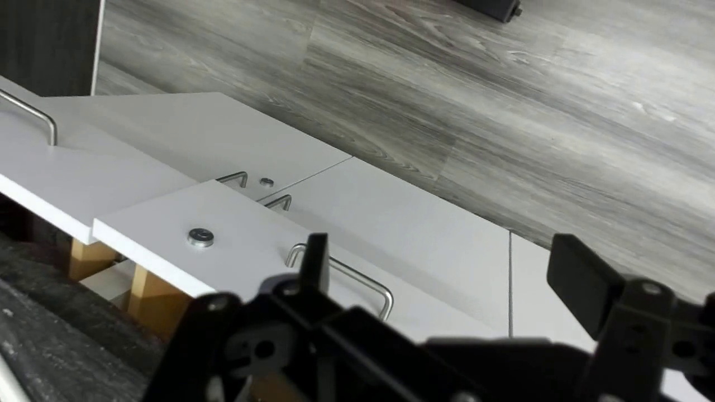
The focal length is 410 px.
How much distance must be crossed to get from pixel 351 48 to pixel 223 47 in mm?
381

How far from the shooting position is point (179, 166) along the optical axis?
647 mm

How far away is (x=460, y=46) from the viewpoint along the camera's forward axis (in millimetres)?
943

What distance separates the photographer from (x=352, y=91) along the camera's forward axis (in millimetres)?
1052

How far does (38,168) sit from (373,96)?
2.454ft

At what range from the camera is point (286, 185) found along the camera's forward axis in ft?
2.39

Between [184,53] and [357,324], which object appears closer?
[357,324]

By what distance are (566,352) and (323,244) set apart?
0.266ft

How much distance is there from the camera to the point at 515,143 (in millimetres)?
957

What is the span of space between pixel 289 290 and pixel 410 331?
0.30 metres

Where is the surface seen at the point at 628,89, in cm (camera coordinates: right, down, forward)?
(56.0, -23.6, 85.9)

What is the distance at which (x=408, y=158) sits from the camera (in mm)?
1049

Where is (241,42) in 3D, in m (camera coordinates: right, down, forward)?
(-0.325, -0.434, 1.120)

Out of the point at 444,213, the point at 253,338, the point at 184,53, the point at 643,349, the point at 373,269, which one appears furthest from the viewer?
the point at 184,53

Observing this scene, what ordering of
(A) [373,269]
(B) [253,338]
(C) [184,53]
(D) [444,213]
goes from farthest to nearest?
(C) [184,53]
(D) [444,213]
(A) [373,269]
(B) [253,338]

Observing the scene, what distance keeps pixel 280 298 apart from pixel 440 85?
3.091 feet

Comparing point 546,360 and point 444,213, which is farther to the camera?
point 444,213

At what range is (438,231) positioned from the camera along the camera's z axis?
79.1 centimetres

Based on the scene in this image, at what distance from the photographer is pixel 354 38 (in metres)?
1.02

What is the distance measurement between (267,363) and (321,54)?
1.03 metres

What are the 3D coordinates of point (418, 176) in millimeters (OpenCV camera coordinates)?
(148, -65, 1051)

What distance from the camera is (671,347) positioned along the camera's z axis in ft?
0.30

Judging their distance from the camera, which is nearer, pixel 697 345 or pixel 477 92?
pixel 697 345
